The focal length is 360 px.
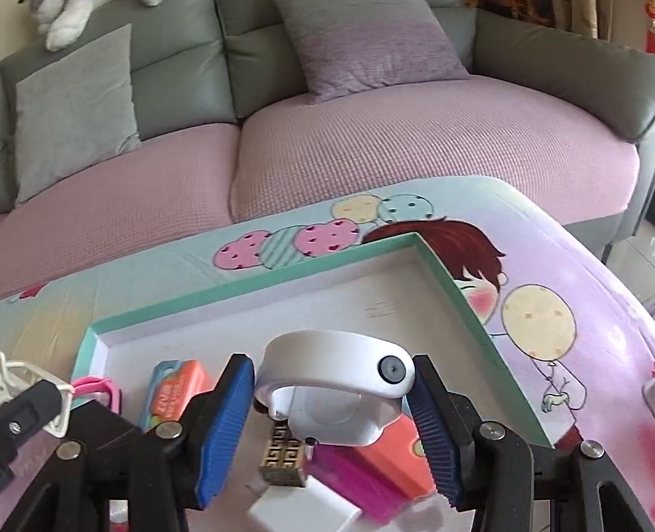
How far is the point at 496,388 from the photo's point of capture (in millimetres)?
187

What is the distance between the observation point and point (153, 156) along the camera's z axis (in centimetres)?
64.9

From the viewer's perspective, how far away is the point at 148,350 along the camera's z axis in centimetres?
26.2

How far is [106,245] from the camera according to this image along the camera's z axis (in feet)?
1.416

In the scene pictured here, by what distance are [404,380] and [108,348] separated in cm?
27.5

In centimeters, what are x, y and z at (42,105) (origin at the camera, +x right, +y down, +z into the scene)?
(-73.6, -41.8, 63.0)

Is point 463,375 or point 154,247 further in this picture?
point 154,247

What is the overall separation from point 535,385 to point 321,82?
71.7 cm

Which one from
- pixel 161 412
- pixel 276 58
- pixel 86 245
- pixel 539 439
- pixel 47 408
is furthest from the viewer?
pixel 276 58

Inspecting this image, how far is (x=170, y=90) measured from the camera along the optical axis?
2.564 feet

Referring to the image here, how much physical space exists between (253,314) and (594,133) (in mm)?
679

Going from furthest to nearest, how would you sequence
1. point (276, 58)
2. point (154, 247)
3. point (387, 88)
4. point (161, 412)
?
1. point (276, 58)
2. point (387, 88)
3. point (154, 247)
4. point (161, 412)

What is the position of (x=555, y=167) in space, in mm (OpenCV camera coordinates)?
(367, -160, 472)

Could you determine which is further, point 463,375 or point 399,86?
point 399,86

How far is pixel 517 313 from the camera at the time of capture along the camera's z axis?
0.228 m

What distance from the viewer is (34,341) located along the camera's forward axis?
28.9 cm

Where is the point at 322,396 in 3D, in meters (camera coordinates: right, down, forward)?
(-0.002, 0.052, 0.135)

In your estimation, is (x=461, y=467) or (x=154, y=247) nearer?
(x=461, y=467)

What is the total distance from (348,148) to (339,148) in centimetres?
1.6

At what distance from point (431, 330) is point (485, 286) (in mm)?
60

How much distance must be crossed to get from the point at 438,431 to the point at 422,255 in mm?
198

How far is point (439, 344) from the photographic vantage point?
0.227 m

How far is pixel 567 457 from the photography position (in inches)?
2.54
